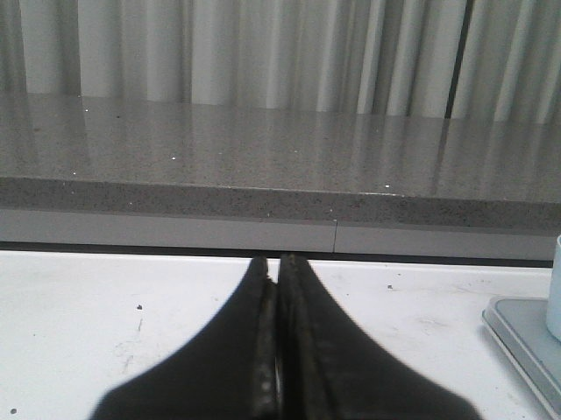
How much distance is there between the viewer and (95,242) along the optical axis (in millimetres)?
546

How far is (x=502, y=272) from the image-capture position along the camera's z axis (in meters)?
0.562

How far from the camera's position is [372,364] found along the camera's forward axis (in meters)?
0.069

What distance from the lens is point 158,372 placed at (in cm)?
6.5

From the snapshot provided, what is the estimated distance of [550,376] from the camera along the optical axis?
13.04 inches

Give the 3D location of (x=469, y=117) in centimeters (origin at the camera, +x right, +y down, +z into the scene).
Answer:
(50.1, -19.4, 115.3)

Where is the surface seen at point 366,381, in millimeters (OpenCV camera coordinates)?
(13, 28, 63)

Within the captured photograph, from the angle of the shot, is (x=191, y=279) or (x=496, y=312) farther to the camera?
(x=191, y=279)

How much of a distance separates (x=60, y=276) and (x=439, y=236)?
1.515 ft

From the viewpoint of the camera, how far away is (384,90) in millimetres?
1089

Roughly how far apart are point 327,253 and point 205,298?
0.183 meters

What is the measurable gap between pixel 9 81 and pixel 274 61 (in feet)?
2.125

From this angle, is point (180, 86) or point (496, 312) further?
point (180, 86)

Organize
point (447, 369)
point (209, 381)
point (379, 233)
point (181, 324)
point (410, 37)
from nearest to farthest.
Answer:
point (209, 381) → point (447, 369) → point (181, 324) → point (379, 233) → point (410, 37)

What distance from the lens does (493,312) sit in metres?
0.410

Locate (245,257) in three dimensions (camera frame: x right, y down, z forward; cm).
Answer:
(-4.6, 8.7, 55.7)

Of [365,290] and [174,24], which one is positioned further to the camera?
[174,24]

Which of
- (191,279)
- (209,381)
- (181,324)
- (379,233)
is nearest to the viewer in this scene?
(209,381)

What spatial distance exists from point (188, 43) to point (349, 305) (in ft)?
2.673

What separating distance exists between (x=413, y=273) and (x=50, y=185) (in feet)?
1.488

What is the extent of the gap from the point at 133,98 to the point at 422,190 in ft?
2.620

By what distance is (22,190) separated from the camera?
0.513 m

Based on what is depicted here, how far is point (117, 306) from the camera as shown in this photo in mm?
441
